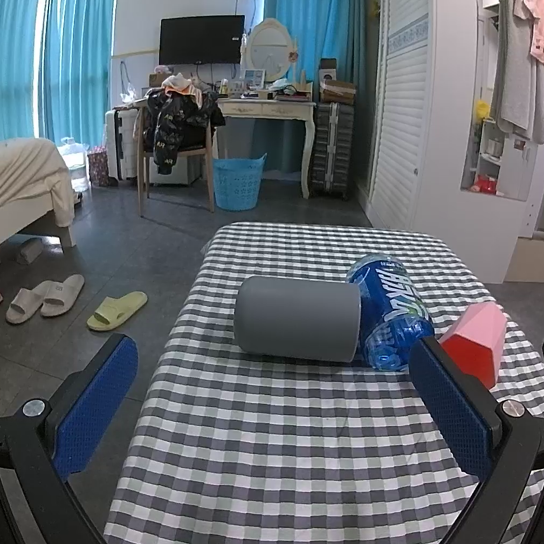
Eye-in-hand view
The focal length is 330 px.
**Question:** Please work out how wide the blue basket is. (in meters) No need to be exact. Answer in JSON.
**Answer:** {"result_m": 0.30}

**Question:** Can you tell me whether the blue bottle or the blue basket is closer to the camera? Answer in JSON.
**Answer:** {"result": "blue bottle"}

